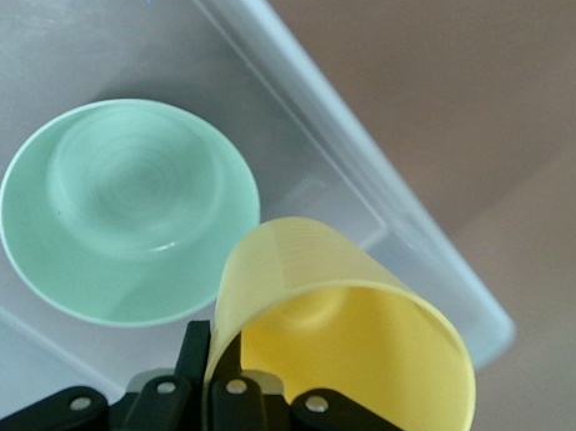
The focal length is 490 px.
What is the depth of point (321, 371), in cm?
19.5
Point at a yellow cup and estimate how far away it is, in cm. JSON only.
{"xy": [324, 317], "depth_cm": 21.0}
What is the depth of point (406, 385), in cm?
16.5
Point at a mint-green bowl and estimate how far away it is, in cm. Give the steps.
Position in the image: (128, 199)
Edge pixels: (65, 312), (181, 110)
Size in pixels = √((181 − 65)² + (312 − 110)²) = 233 px
Physical size ≈ 12.7 cm
Depth = focal length × physical size ÷ size in pixels = 490 × 12.7 ÷ 233 = 26.7 cm
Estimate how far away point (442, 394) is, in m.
0.148
